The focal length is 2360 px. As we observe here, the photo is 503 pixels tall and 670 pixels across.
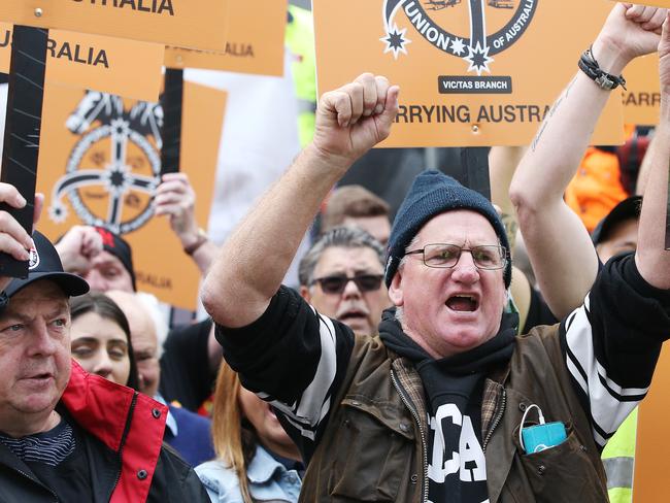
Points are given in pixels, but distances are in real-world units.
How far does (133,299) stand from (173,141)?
651mm

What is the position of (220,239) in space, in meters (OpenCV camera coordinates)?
(-0.69, -0.07, 14.17)

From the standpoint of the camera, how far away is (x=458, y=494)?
5590 mm

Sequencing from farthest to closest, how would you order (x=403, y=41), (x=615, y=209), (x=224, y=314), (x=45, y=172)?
(x=45, y=172)
(x=615, y=209)
(x=403, y=41)
(x=224, y=314)

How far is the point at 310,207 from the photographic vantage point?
572 centimetres

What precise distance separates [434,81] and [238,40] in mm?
3249

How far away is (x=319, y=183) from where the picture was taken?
5.72 m

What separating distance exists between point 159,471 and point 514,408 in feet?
3.10

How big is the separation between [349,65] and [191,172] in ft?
16.1

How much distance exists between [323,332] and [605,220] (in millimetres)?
2701

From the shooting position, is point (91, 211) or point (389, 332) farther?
point (91, 211)

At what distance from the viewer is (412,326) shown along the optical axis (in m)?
6.28

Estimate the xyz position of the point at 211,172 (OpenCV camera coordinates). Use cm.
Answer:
(-61, -39, 1171)

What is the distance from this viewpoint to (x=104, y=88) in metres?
7.95

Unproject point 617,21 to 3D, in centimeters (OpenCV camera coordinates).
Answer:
(75, -61, 629)

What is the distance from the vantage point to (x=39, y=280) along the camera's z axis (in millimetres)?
5809

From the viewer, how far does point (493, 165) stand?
28.2ft

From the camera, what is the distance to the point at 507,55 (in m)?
7.18

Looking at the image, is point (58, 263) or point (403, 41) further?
point (403, 41)

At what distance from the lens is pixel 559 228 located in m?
6.42

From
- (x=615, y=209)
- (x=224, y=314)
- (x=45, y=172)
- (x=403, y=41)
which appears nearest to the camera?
(x=224, y=314)

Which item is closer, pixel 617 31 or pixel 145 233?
pixel 617 31

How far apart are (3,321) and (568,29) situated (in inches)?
94.7
